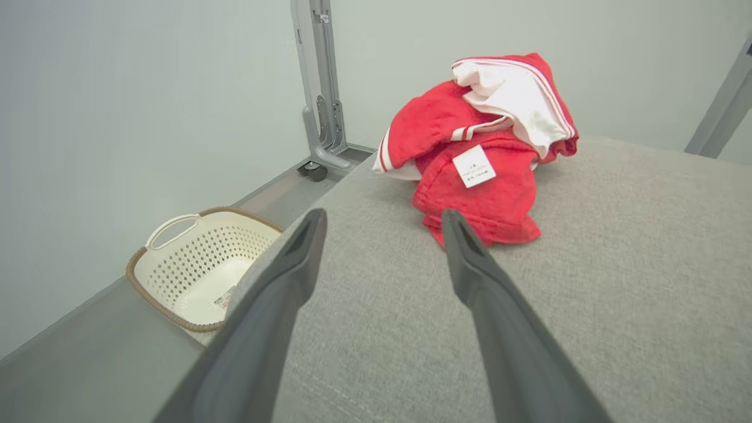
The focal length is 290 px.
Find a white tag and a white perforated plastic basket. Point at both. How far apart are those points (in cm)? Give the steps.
White tag: pixel (471, 162), depth ≈ 23.7 cm
White perforated plastic basket: pixel (184, 274), depth ≈ 65.9 cm
Gap in the image plane ≈ 56.5 cm
Depth gap = 65.9 - 23.7 = 42.2 cm
Total distance = sqrt(gap in the image plane^2 + depth gap^2) = sqrt(56.5^2 + 42.2^2) = 70.5 cm
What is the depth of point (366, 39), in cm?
84.8
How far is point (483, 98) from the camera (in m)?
0.259
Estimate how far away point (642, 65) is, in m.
0.573
